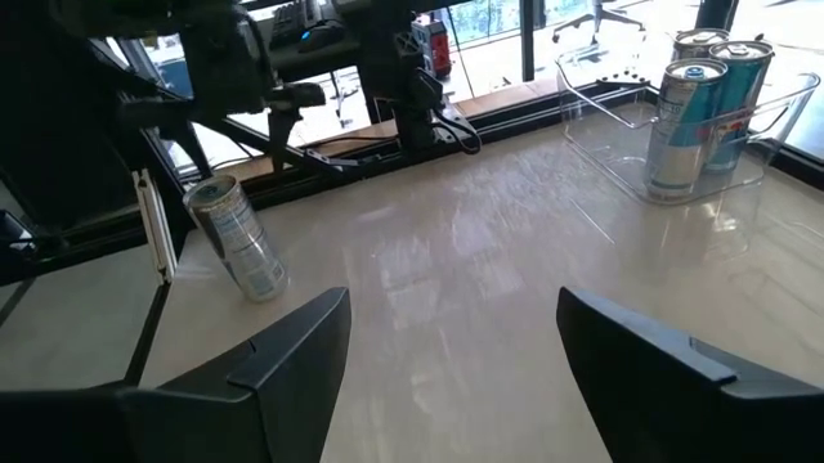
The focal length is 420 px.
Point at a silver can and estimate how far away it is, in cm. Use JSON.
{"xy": [215, 201], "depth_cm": 38.2}
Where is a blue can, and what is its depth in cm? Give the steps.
Position in the image: (744, 55)
Edge pixels: (736, 163), (742, 41)
Apparent span = √((742 − 736)² + (163 − 41)²) = 122 px
Actual span ≈ 12.7 cm
Depth = focal length × actual span ÷ apparent span = 420 × 12.7 ÷ 122 = 43.7 cm
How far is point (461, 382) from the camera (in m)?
0.345
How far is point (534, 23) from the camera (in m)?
2.656
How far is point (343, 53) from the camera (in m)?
1.016
